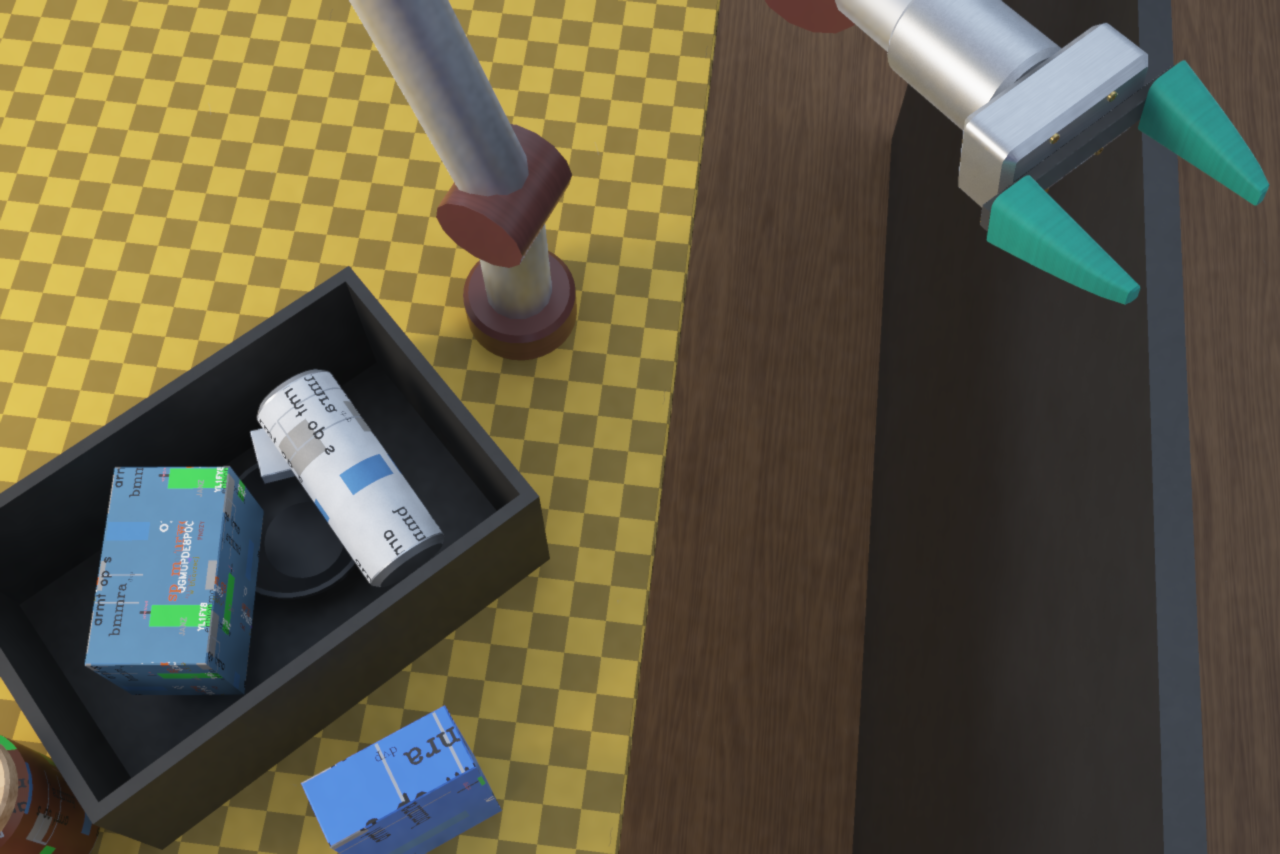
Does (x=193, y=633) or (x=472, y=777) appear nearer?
(x=472, y=777)

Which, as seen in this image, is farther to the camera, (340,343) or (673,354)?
(673,354)

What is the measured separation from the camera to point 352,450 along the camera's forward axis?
2.740 feet

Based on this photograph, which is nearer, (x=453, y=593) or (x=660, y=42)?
(x=453, y=593)

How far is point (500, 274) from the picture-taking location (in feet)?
2.973

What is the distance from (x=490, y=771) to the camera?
0.874 meters

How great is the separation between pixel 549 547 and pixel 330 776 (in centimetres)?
25.8

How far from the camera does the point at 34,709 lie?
76.8 cm

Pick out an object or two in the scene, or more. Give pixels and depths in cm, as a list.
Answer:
- can [350, 477]: 82.9 cm

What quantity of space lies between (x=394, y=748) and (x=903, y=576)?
2.850 ft

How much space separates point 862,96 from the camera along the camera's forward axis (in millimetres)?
2069

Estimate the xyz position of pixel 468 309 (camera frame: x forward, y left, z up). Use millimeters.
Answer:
(967, 120, 82)

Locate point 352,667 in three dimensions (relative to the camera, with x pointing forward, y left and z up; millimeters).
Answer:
(830, 172, -144)

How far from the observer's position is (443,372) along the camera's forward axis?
98.4cm

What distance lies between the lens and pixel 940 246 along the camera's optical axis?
1484mm

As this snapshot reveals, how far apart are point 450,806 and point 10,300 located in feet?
1.702

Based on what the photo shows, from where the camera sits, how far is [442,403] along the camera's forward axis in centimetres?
85.3

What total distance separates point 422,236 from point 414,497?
0.854ft
